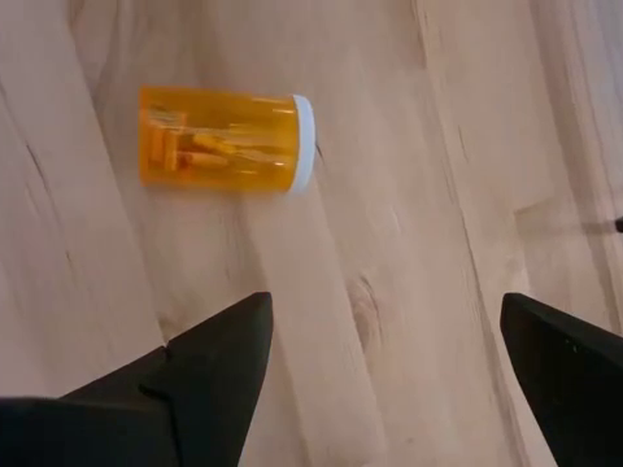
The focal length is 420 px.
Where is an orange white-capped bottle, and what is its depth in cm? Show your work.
Position in the image: (223, 142)
Edge pixels: (139, 134), (315, 146)
Apparent size = sqrt((315 - 139)^2 + (146 - 134)^2) = 176 px
Actual size: about 7.0 cm
Depth = focal length * actual size / apparent size = 420 * 7.0 / 176 = 16.7 cm
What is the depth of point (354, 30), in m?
0.237
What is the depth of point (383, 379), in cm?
23.3
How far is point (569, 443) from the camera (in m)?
0.080
